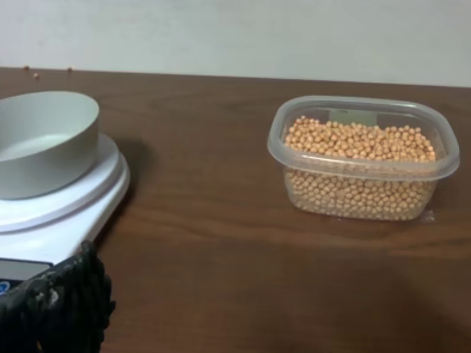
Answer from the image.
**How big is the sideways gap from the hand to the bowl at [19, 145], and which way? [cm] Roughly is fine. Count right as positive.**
-26

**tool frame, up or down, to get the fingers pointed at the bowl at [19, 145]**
down

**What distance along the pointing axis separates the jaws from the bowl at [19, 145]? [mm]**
256

